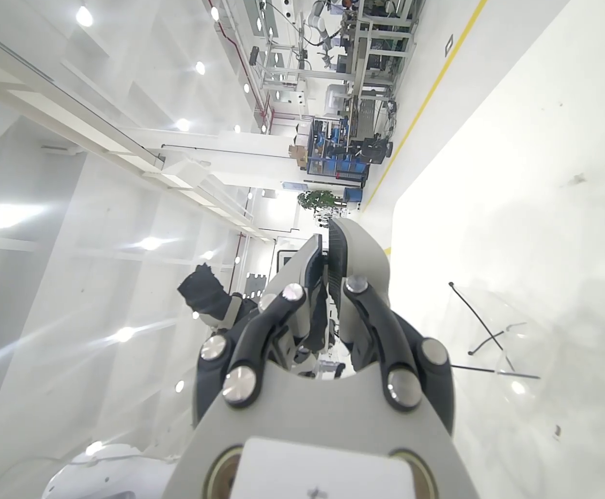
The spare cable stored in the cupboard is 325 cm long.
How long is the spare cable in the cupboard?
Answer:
The spare cable is 325 cm long.
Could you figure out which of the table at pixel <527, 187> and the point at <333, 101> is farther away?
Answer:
point at <333, 101>
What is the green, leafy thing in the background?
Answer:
It is a plant.
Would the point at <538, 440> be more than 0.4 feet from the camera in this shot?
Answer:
yes
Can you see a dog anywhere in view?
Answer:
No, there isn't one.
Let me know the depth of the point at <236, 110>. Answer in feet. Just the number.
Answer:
20
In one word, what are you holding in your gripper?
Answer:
Nothing
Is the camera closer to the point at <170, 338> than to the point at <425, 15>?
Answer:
no
